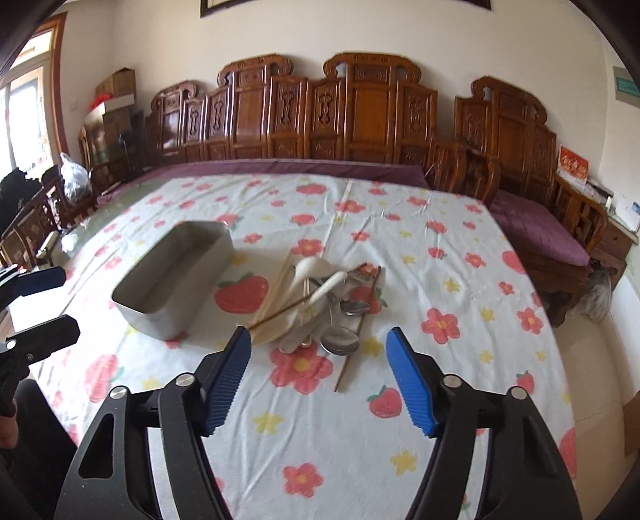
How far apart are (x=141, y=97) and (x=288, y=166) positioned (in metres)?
1.651

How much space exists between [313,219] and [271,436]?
0.395 m

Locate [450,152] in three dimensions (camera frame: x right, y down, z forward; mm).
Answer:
(479, -428, 729)

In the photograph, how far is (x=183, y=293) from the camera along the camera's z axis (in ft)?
0.891

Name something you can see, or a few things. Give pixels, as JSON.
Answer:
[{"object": "purple-cushioned bench", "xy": [536, 228]}]

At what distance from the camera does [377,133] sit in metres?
1.109

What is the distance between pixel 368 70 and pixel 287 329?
1329 millimetres

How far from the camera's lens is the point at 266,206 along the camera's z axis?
1.786 ft

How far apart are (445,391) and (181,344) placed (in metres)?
0.295

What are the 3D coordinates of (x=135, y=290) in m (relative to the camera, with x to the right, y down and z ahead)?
(-0.283, 0.031, 0.302)

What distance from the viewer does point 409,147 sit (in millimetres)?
1096

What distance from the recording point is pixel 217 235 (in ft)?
1.311

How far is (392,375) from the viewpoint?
236mm

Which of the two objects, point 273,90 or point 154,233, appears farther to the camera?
point 273,90

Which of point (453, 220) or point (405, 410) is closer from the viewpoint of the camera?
point (405, 410)

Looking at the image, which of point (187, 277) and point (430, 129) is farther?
point (430, 129)

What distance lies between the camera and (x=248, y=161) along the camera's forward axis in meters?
1.264

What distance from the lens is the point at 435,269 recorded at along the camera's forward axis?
0.366 m
